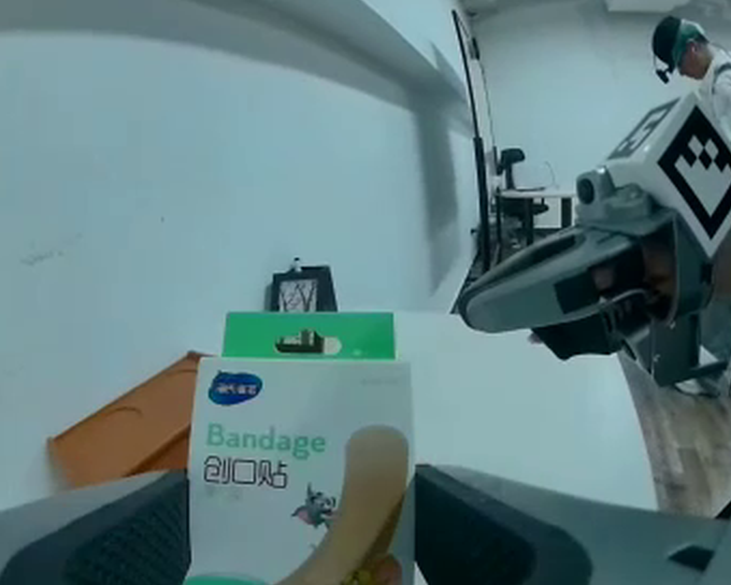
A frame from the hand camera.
Q: Depth check: is pixel [446, 538] in front of pixel [276, 155] from the camera's point of view? True or false?
A: true
Q: Depth check: is pixel [59, 248] in front of pixel [170, 246] from the camera's point of view? True or false?
A: true
Q: Depth check: is pixel [278, 377] in front of pixel [261, 269] from the camera's point of view? True or false?
A: true
Q: How far is pixel [162, 233] from me, looking through this camera?
A: approximately 43.3 centimetres
Q: Determine the distance from pixel [446, 538] to pixel [170, 246].
A: approximately 51.7 centimetres
